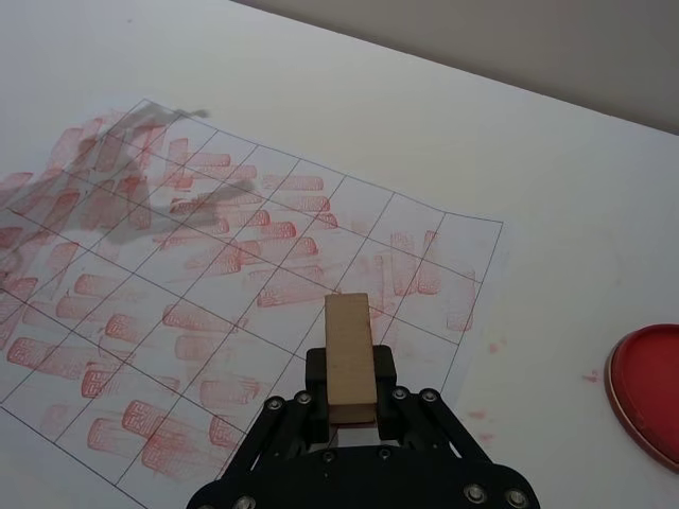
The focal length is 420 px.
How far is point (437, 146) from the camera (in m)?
0.28
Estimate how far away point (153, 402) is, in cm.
19.5
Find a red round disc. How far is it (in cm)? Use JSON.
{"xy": [642, 366], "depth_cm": 18.9}
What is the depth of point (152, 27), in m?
0.35
